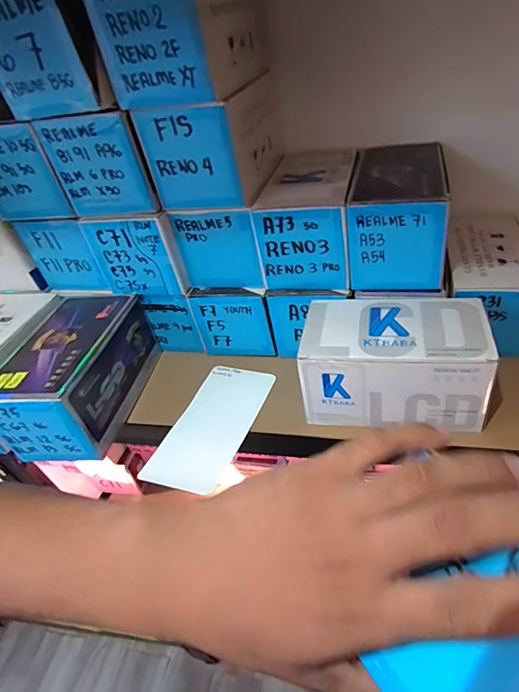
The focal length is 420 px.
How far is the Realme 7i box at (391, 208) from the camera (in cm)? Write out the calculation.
Edges: (400, 144), (400, 291)
Actual span: about 16.8 cm
Span in pixels = 291 - 144 = 147 px
Distance = focal length * actual span / span in pixels = 420 * 16.8 / 147 = 48.0 cm
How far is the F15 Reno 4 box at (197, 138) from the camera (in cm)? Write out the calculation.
Edges: (148, 168), (282, 131)
Actual span: about 15.0 cm
Span in pixels = sqrt((282 - 148)^2 + (168 - 131)^2) = 139 px
Distance = focal length * actual span / span in pixels = 420 * 15.0 / 139 = 45.3 cm
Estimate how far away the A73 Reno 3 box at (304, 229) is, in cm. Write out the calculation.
Edges: (303, 151), (303, 290)
Actual span: about 16.4 cm
Span in pixels = 290 - 151 = 139 px
Distance = focal length * actual span / span in pixels = 420 * 16.4 / 139 = 49.6 cm
